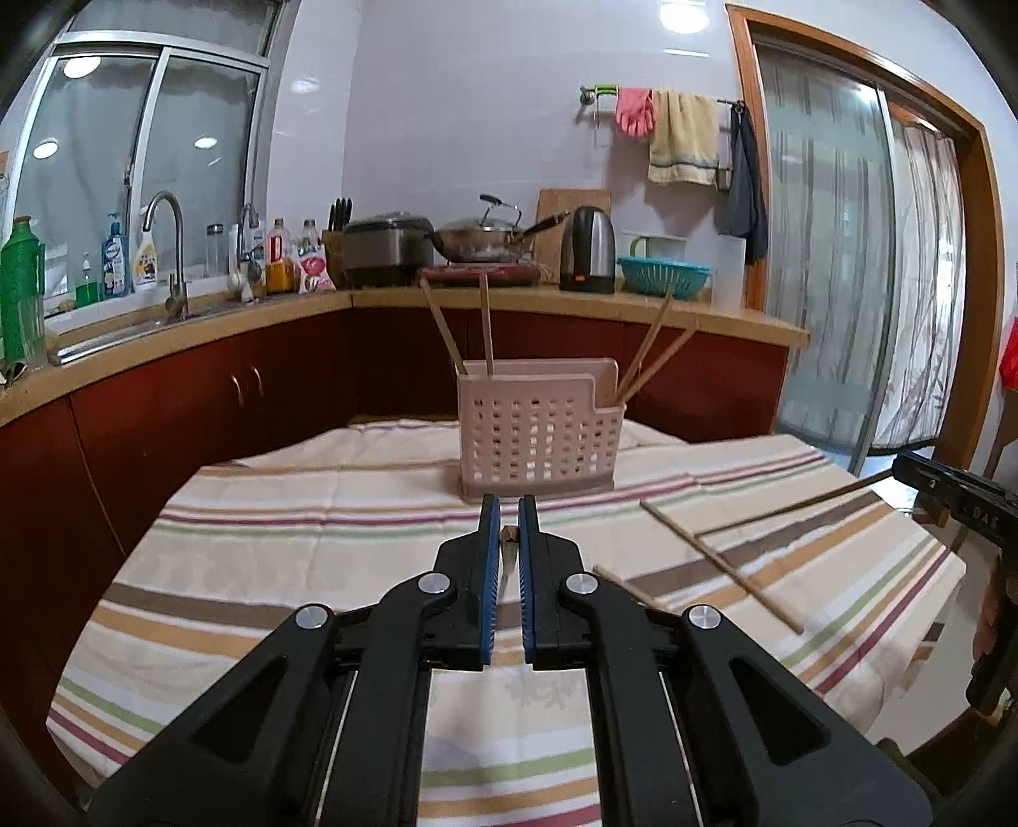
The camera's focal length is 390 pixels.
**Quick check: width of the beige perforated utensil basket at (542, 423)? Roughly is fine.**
I'd put it at 18 centimeters.

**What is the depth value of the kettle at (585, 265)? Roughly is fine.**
Roughly 91 centimeters.

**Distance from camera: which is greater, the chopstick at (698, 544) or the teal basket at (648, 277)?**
The teal basket is further away.

